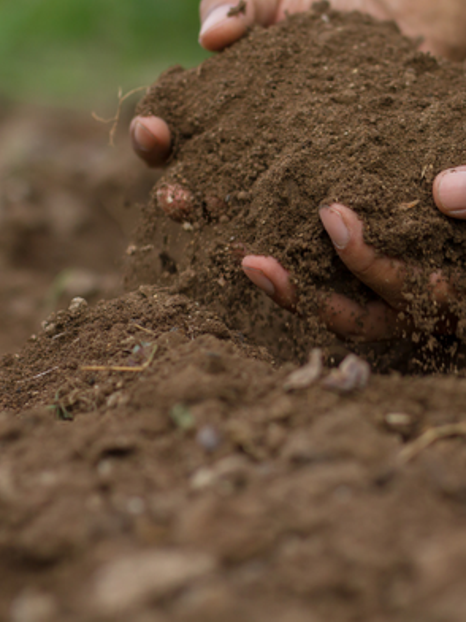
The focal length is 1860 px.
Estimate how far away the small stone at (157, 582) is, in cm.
50.7
